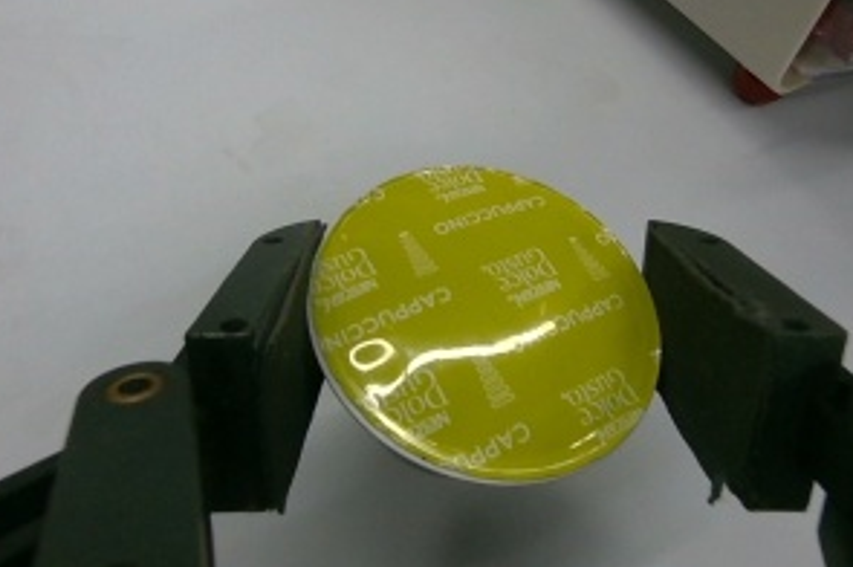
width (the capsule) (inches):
2.0
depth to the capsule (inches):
3.5
